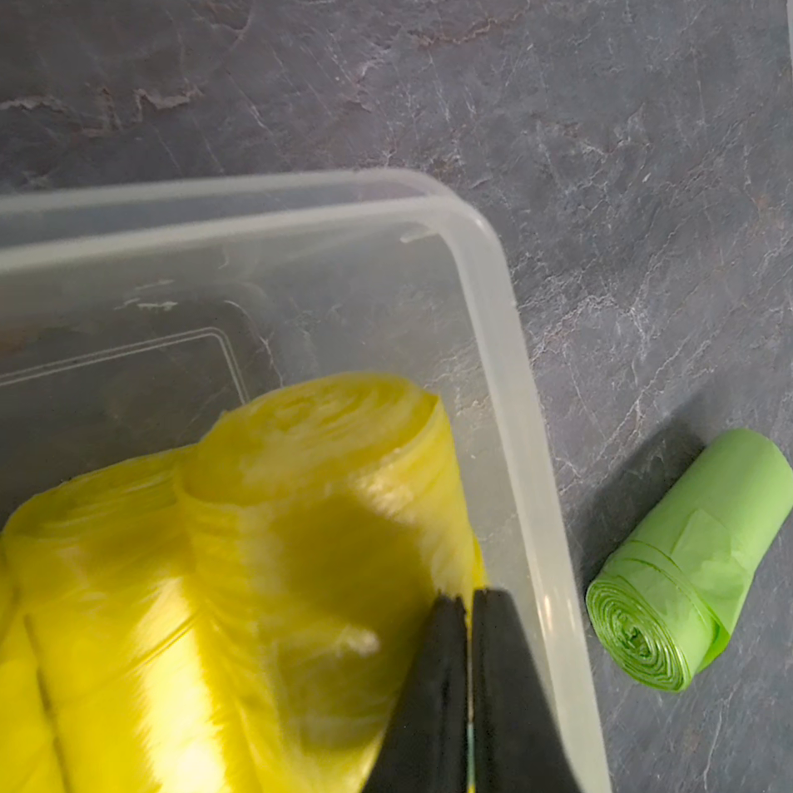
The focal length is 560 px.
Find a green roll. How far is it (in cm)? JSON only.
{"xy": [665, 597], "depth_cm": 22.8}
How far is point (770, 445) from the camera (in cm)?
29.5
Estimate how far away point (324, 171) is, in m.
0.17
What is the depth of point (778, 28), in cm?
37.8
